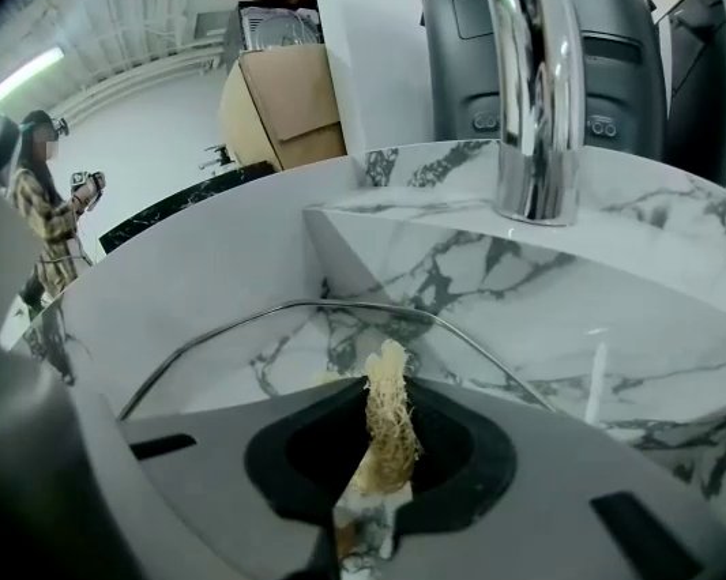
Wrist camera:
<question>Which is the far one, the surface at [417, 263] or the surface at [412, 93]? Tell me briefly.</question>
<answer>My answer is the surface at [412, 93].</answer>
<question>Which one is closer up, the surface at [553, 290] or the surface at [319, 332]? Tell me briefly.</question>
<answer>The surface at [553, 290], I think.</answer>
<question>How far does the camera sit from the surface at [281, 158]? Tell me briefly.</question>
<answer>Roughly 48.0 cm from the viewpoint.</answer>
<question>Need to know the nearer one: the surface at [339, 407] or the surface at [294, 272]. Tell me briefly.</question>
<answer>Should be the surface at [339, 407].</answer>
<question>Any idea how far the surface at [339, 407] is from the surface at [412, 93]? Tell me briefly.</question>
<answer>I get 82.6 cm.</answer>
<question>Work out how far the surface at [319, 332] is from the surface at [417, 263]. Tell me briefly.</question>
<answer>I get 15.3 cm.</answer>
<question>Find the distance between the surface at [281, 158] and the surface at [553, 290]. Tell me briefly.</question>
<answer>Around 62.3 cm, point to point.</answer>
